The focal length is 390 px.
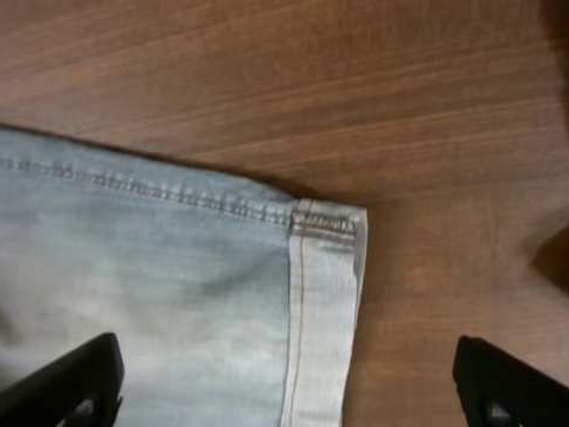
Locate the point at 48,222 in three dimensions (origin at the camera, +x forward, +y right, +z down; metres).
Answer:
(0.242, -0.147, 0.005)

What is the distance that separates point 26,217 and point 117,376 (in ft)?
0.645

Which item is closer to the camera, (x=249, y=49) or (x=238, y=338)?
(x=249, y=49)

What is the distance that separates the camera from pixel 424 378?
0.715 ft

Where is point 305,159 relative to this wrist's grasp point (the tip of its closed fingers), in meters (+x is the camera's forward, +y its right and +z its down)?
(0.118, 0.009, -0.064)

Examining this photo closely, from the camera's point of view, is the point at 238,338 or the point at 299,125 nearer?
the point at 299,125

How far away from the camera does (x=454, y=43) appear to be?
194 millimetres

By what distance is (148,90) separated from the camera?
0.222 m

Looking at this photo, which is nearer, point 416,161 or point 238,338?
point 416,161

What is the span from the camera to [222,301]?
231 mm

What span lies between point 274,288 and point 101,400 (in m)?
0.143

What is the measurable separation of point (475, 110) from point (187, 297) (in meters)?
0.193

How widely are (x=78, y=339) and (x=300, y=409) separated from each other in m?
0.147

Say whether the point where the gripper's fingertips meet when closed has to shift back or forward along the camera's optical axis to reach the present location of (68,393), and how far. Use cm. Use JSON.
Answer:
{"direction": "back", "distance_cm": 2.2}

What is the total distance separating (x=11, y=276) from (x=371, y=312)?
0.229 m

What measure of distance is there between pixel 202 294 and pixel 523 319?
0.599 feet

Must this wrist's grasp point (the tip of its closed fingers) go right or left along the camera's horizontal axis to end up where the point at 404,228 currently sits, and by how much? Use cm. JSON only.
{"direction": "right", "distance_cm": 6.4}

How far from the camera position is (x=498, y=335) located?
20.9cm

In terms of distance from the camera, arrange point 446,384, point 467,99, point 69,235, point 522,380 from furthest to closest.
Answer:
point 69,235
point 446,384
point 467,99
point 522,380

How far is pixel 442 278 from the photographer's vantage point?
21.0cm

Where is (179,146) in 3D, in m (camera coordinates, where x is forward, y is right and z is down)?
(0.223, -0.060, -0.039)

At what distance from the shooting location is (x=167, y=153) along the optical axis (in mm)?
225

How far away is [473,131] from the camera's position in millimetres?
198

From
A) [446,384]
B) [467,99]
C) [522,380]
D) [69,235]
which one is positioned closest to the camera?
[522,380]

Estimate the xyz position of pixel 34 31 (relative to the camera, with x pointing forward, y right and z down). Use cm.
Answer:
(22.8, -14.6, -10.7)

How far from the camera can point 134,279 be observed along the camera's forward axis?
238 millimetres

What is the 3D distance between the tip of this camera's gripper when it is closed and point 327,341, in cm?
13.7
